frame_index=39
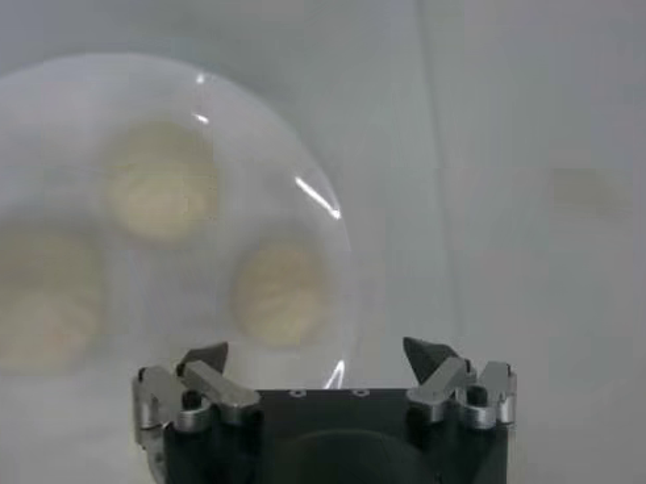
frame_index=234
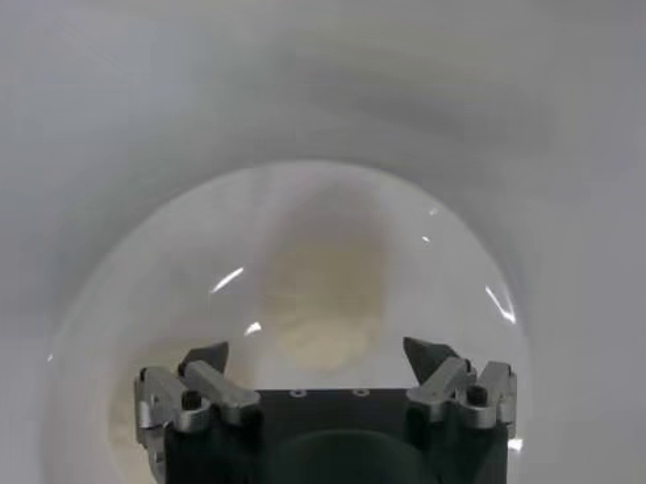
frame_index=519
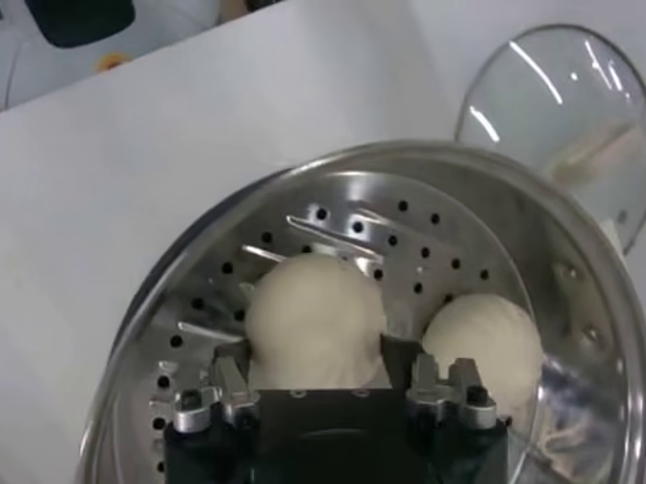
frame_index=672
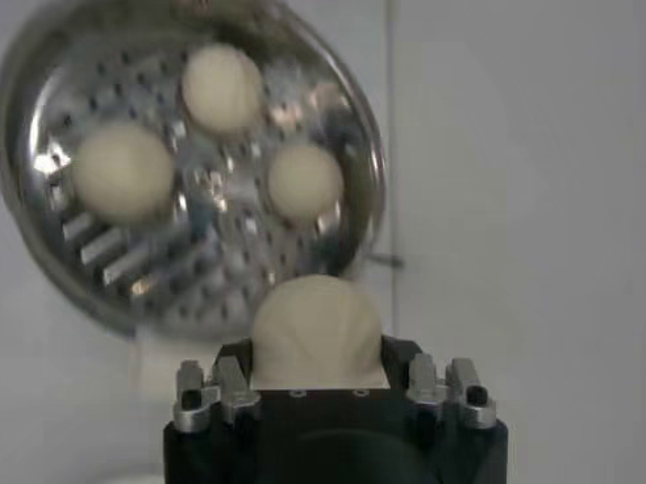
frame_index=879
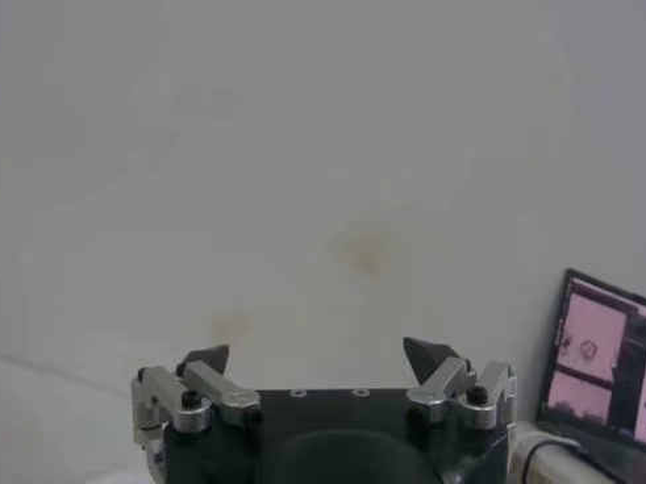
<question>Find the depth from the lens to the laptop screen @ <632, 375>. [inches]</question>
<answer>29.0</answer>
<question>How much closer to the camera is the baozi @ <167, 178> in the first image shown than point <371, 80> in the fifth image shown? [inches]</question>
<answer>14.5</answer>
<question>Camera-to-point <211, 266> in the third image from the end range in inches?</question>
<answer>9.2</answer>
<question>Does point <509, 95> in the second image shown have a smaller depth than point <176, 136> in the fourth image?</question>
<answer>yes</answer>
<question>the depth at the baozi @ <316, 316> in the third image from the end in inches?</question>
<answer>8.7</answer>
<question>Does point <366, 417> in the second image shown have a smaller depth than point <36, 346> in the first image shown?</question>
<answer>yes</answer>
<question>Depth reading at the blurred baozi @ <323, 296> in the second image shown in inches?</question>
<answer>11.1</answer>
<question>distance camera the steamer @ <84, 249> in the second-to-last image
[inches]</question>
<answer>13.0</answer>
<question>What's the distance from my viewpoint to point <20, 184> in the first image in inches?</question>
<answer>9.9</answer>
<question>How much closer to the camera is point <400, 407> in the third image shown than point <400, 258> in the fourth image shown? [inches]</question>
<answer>19.1</answer>
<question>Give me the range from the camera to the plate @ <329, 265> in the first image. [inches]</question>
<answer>15.0</answer>
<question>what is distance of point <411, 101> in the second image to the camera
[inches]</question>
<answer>11.7</answer>
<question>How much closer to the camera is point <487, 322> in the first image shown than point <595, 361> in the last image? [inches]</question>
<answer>10.1</answer>
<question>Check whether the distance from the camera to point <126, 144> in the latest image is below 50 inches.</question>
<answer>yes</answer>
